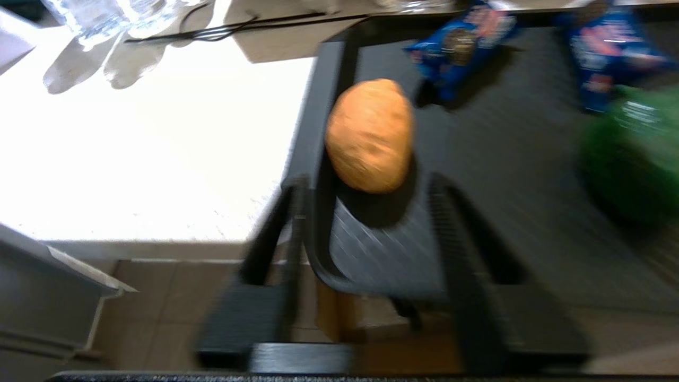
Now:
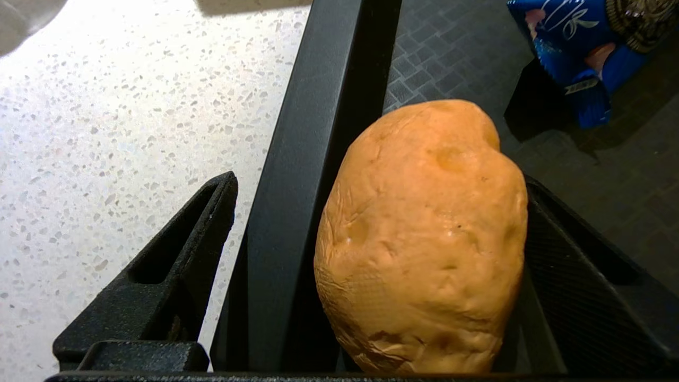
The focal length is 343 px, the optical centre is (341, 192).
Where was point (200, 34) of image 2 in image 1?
[251, 71]
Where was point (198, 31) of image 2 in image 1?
[249, 70]
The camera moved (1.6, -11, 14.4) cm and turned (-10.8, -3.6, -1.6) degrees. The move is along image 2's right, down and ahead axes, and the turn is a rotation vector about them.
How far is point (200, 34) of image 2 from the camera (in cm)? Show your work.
Same point in image 1: (251, 71)
Lens distortion: small
Corrected for the turn = (251, 71) rotated by (10.8, 3.6, 1.6) degrees = (271, -8)
Parallax in x = 271 - 200 = 71 px
Pixels from centre = 271 - 341 = -70 px
Depth = (focal length × move right - pixels from centre × move ahead) / parallax = (343 × 1.6 - (-70) × 14.4) / 71 = (548.8 - (-1008)) / 71 = 1556.8 / 71 = 21.9 cm
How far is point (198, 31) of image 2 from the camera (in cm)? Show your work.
Same point in image 1: (249, 70)
Lens distortion: small
Corrected for the turn = (249, 70) rotated by (10.8, 3.6, 1.6) degrees = (269, -9)
Parallax in x = 269 - 198 = 71 px
Pixels from centre = 269 - 341 = -72 px
Depth = (focal length × move right - pixels from centre × move ahead) / parallax = (343 × 1.6 - (-72) × 14.4) / 71 = (548.8 - (-1036.8)) / 71 = 1585.6 / 71 = 22.3 cm
